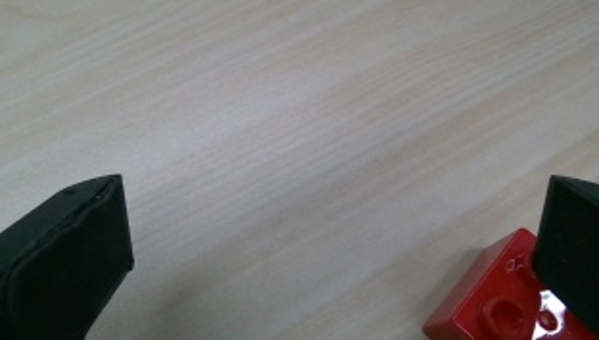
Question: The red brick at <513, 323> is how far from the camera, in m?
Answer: 0.090 m.

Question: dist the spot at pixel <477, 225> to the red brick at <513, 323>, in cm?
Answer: 3.8 cm.

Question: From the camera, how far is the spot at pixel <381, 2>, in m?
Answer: 0.162 m.

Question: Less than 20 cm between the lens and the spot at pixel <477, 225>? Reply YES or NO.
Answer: YES.

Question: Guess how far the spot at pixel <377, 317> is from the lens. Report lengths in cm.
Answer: 11.0 cm.

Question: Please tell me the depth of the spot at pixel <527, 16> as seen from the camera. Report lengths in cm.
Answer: 16.5 cm.

